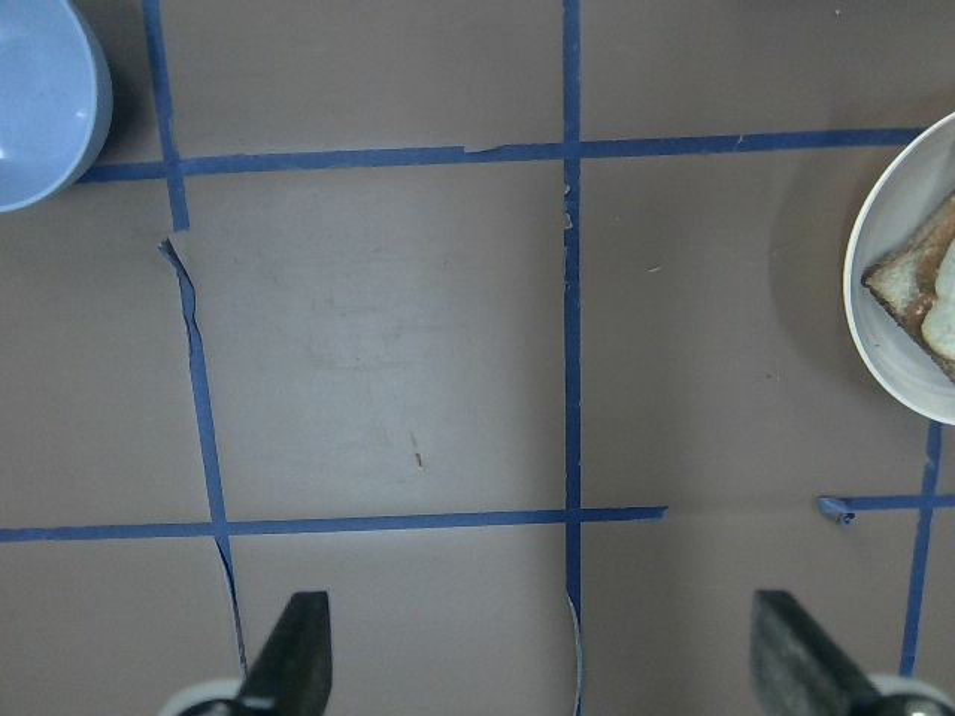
Need the left-right offset of the bread wrt the fingertips. [centimetres] Number only. Use signs: + is right. -> 24.4
Looking down the gripper's axis, how far ahead of the tips is the bread, in centimetres? Number only. -> 26.4
